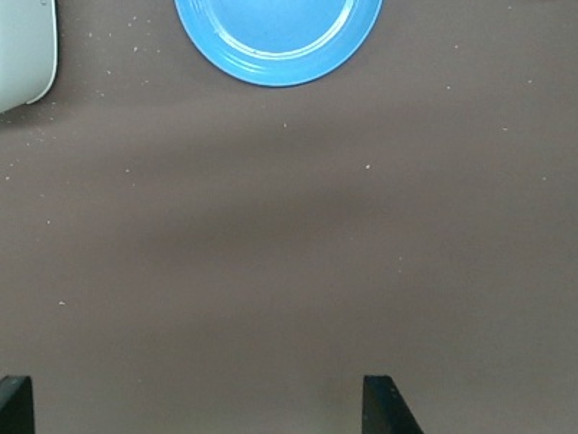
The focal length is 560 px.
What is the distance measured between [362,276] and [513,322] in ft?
0.629

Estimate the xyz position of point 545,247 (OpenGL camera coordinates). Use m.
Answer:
(0.286, -0.032, -0.658)

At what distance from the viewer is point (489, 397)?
72.6 cm

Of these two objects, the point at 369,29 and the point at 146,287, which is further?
the point at 146,287

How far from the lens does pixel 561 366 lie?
718 millimetres

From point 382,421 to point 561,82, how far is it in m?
0.556

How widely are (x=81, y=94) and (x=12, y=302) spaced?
0.859 feet

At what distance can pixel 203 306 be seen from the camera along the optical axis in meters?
0.650

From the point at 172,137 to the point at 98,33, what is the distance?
5.02 inches

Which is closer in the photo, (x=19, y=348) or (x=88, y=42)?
(x=88, y=42)

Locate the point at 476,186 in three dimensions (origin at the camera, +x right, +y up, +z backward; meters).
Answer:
(0.201, 0.034, -0.625)

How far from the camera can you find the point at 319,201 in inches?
24.21

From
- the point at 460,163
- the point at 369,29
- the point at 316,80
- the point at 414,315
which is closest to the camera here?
the point at 369,29

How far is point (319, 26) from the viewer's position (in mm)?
538

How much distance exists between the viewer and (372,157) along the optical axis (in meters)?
0.602

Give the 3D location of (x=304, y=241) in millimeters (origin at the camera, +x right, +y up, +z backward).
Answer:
(16, -26, -631)

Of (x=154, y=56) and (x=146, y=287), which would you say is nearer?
(x=154, y=56)

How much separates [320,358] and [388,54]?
360 millimetres

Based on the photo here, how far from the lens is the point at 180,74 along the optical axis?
0.551m

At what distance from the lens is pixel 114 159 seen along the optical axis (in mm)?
577

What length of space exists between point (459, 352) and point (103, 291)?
16.81 inches

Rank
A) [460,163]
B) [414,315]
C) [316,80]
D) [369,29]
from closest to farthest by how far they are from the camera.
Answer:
[369,29], [316,80], [460,163], [414,315]

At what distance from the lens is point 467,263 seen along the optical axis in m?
0.657
